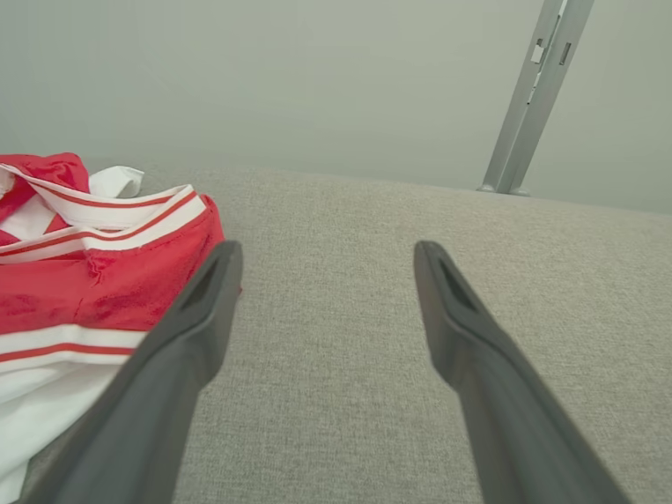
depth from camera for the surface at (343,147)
77.5 cm from the camera.
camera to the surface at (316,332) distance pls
The surface at (316,332) sits about 26.3 cm away.
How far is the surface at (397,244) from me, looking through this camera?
35.3 cm.
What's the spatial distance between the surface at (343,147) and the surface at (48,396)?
About 65.4 cm apart.
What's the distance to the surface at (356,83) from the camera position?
Somewhere near 71.3 cm.
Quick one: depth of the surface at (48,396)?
That's 19.3 cm.
